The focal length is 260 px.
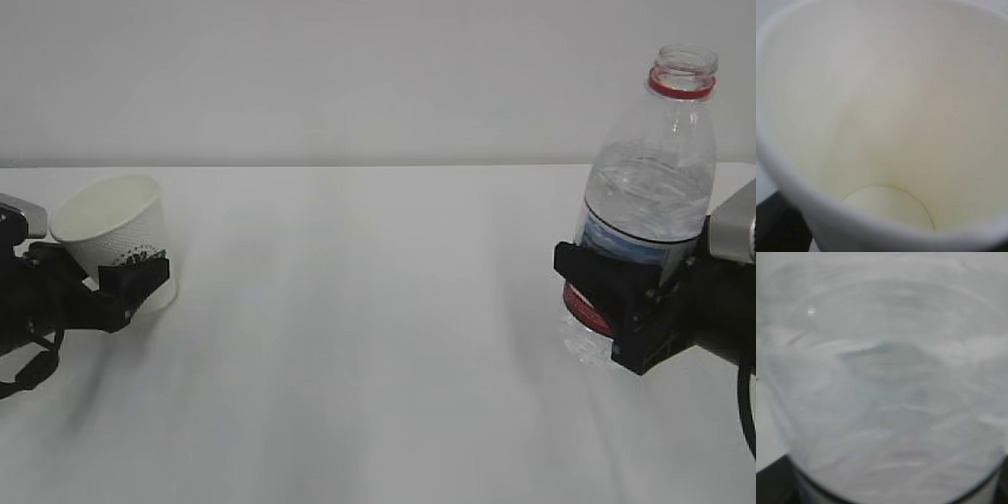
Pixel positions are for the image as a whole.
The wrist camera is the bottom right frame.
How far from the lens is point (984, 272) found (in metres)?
0.381

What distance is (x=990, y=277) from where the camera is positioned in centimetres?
38.3

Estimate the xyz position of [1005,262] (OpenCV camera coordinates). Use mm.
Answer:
(179, -168, 363)

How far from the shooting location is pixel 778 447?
1.112 ft

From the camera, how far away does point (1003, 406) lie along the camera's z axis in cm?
38.9

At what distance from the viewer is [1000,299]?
38.4 cm

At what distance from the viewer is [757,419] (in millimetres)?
387

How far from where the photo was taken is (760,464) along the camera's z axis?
31.8 centimetres

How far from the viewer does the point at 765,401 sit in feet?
1.389
